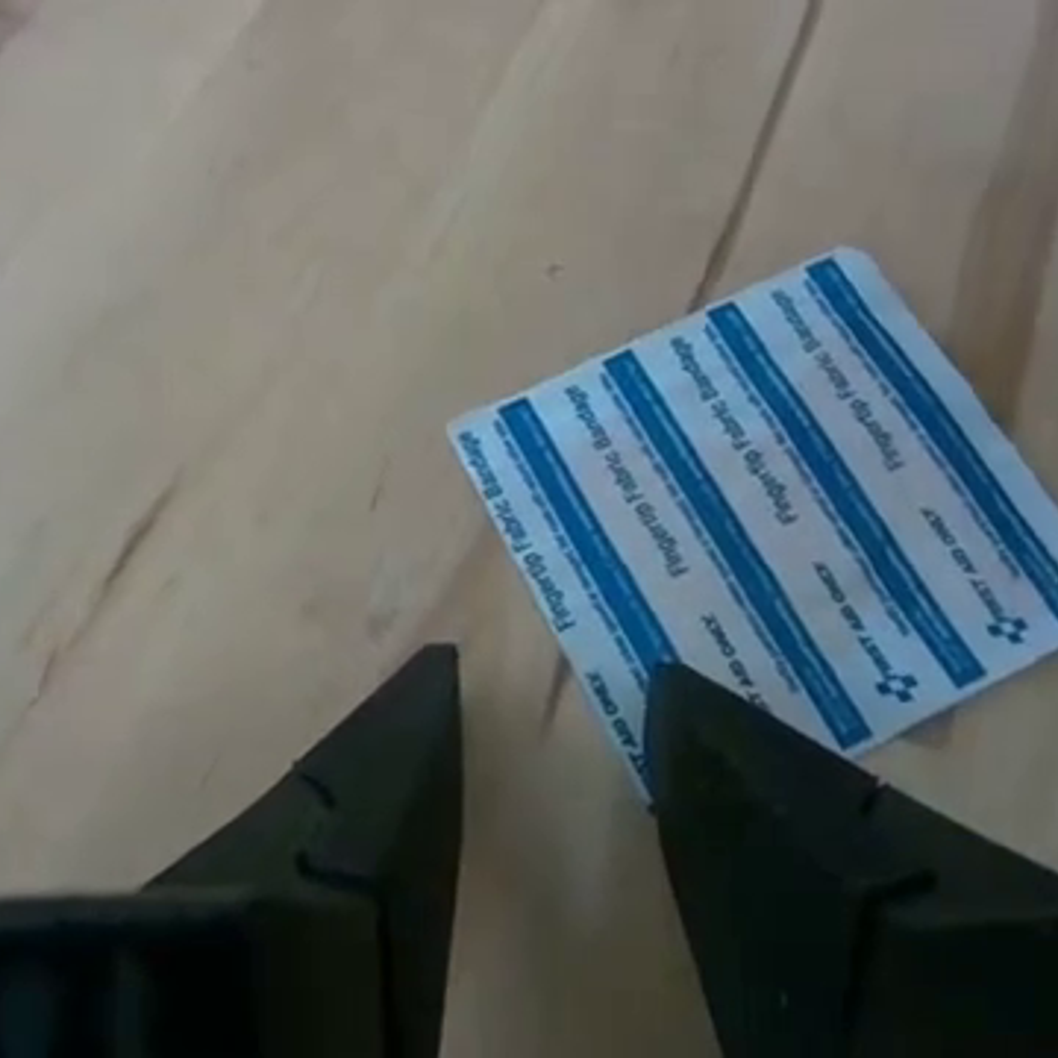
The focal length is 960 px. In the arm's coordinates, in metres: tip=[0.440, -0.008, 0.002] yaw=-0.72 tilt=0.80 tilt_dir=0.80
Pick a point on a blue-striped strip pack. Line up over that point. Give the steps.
Blue-striped strip pack: at (780, 524)
Spot straight below the gripper: (566, 702)
Offset right in the image ≈ 0.022 m
Offset up in the image ≈ 0.017 m
Image right, in the arm's axes = (cos(yaw), sin(yaw)) = (cos(-0.72), sin(-0.72)) = (0.752, -0.659)
Image up, in the arm's axes = (-sin(yaw), cos(yaw)) = (0.659, 0.752)
Move = offset right * image right + offset up * image up = 0.022 * (0.752, -0.659) + 0.017 * (0.659, 0.752) = (0.028, -0.002) m
Target = tip + move = (0.440, -0.008) + (0.028, -0.002) = (0.468, -0.010) m
Length of the move = sqrt(0.028^2 + (-0.002)^2) = 0.028 m
Lined up already (within 0.02 m)? 0.028 >= 0.02, so no
